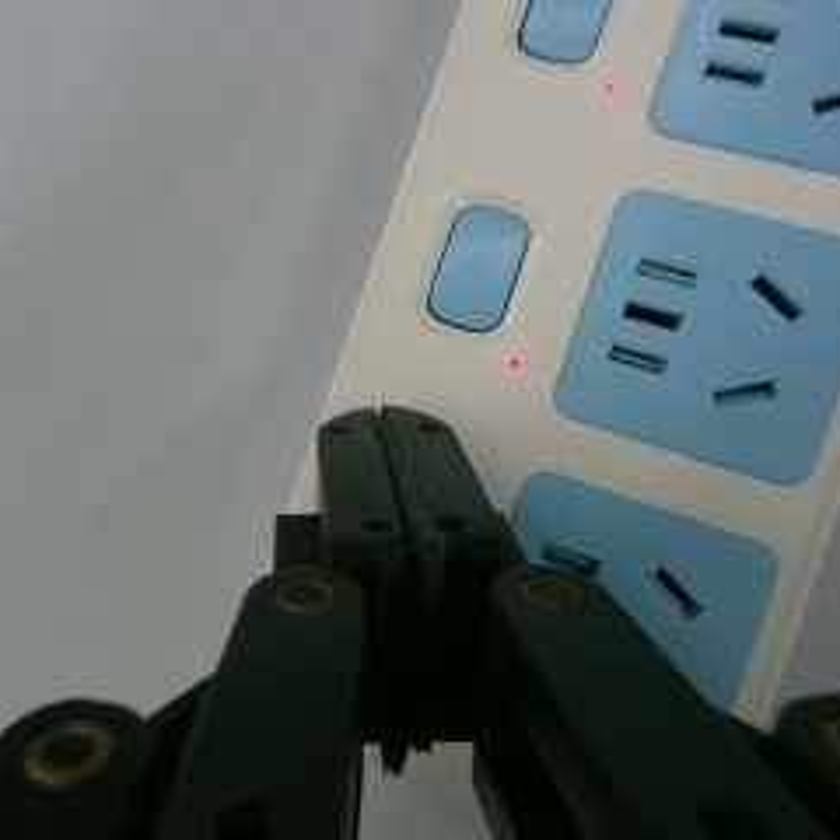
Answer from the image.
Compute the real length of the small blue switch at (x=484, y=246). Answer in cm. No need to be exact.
2 cm.

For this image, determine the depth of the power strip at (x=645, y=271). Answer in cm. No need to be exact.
11 cm.

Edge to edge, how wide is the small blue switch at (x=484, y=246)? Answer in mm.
11 mm.

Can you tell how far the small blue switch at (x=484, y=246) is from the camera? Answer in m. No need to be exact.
0.11 m.

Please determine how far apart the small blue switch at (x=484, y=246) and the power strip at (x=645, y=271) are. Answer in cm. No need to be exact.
2 cm.

